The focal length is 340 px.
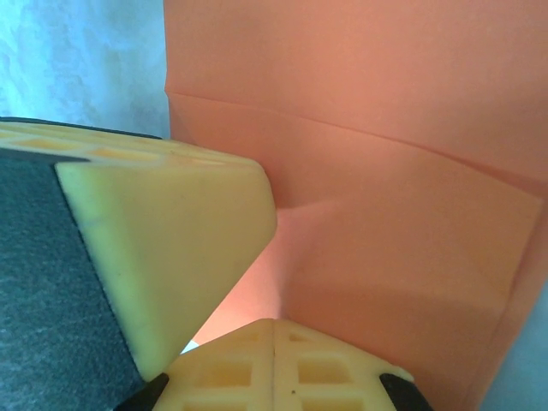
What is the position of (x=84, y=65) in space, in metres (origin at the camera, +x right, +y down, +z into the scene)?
(-0.069, -0.052, 0.122)

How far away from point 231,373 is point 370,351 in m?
0.031

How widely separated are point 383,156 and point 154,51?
72 mm

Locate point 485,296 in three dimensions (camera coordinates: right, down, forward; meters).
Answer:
(0.037, 0.015, 0.058)

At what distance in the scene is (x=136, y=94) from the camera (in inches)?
4.18

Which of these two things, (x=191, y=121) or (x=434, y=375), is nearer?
(x=434, y=375)

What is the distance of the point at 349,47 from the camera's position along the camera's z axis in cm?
6.0

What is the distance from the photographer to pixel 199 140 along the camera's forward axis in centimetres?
9.4

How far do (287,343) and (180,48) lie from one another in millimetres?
78

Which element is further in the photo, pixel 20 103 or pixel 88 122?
pixel 20 103

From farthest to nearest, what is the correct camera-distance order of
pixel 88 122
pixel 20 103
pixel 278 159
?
1. pixel 20 103
2. pixel 88 122
3. pixel 278 159

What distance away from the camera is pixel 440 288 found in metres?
0.062

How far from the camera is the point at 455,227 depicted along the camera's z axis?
0.189 feet

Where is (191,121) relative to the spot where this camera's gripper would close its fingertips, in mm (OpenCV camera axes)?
(-24, -60, 0)

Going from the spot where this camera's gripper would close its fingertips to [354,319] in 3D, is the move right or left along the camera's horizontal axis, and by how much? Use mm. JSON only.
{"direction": "right", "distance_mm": 18}

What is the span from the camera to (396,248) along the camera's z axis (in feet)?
0.215

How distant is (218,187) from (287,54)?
0.031m

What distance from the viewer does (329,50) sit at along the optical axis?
63 millimetres

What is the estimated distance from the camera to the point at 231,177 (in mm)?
64

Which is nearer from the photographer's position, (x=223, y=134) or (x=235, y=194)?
(x=235, y=194)

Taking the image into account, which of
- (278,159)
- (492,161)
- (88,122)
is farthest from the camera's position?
(88,122)

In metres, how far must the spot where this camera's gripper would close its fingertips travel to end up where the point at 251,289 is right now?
0.015

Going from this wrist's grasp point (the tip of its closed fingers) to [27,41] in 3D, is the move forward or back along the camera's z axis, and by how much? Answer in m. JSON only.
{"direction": "forward", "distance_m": 0.053}

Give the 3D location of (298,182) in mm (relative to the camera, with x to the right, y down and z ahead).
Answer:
(5, -6, 76)

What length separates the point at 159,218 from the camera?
0.163ft

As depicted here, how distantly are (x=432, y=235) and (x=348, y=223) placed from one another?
1.7 centimetres
